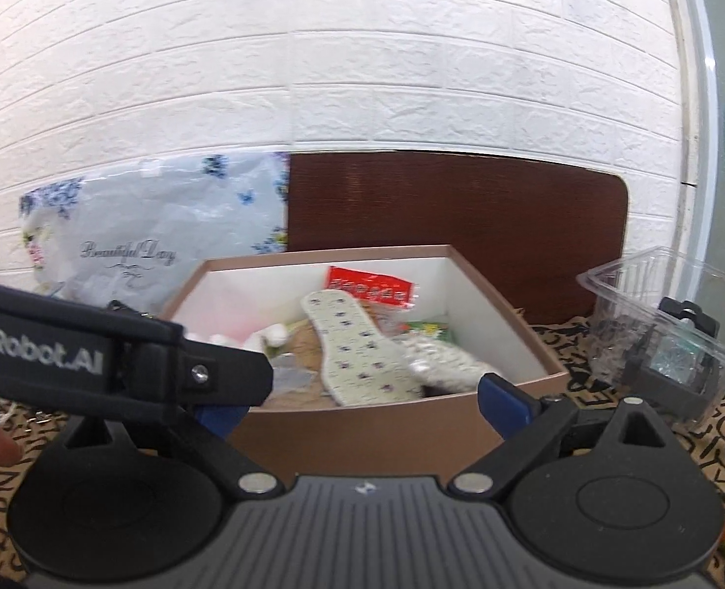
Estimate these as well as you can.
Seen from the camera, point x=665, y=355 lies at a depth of 302 mm.
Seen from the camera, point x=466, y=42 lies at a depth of 391 mm.
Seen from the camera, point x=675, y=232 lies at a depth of 508 mm.
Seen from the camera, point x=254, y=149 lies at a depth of 430 mm.
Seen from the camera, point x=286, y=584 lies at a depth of 35 mm.
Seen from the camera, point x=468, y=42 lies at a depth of 391 mm.
